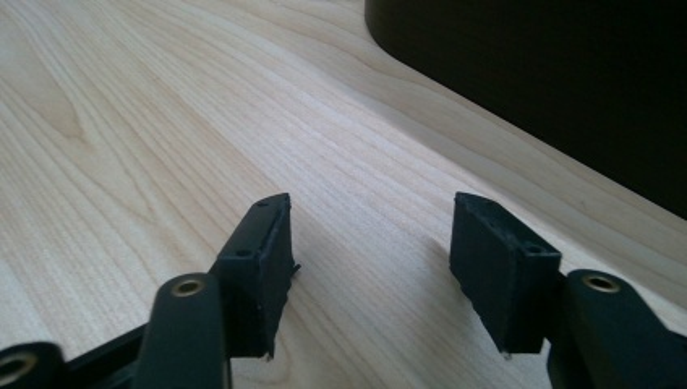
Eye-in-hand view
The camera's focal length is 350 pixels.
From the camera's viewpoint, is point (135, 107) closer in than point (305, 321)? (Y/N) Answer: N
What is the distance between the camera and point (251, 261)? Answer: 63 millimeters
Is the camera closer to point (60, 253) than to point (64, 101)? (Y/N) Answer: Y
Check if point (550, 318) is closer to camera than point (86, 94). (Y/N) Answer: Y
